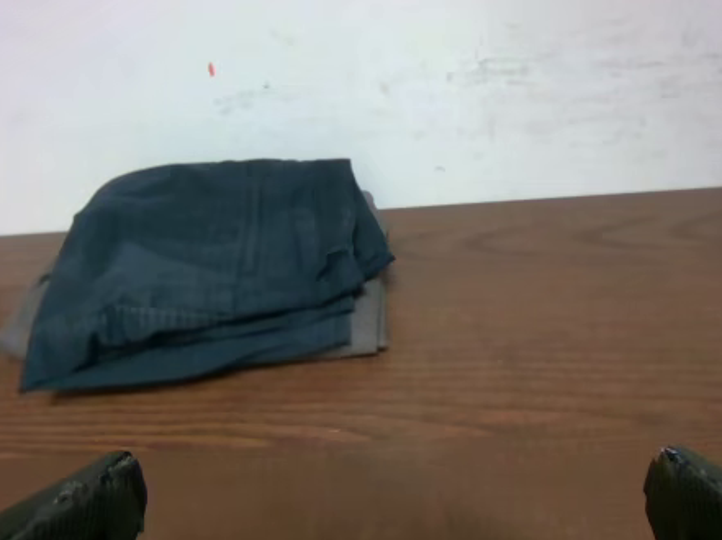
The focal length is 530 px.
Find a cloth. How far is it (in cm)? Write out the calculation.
Pixel: (220, 256)
Opposite edges: (50, 281), (390, 261)
Apparent size = sqrt((390 - 50)**2 + (281 - 261)**2) = 341 px
Real size ~ 25.9 cm
Depth = focal length * real size / apparent size = 530 * 25.9 / 341 = 40.3 cm
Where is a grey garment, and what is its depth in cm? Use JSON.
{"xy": [369, 339], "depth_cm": 38.5}
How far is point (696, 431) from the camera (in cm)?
30.8
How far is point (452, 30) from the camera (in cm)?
50.5
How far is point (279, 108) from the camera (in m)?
0.544
